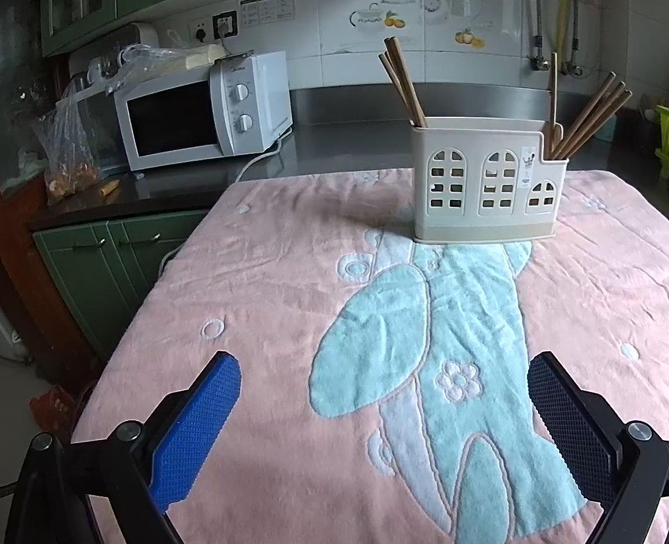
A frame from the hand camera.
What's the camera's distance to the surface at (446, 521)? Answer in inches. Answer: 6.9 in.
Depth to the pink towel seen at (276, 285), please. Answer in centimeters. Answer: 38.7 cm.
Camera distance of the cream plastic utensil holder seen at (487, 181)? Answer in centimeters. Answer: 36.7 cm.
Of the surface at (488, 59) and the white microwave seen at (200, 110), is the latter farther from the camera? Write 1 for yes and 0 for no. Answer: 0
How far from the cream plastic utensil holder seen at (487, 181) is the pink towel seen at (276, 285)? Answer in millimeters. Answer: 262 mm.
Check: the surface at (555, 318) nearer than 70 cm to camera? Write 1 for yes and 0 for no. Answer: 1
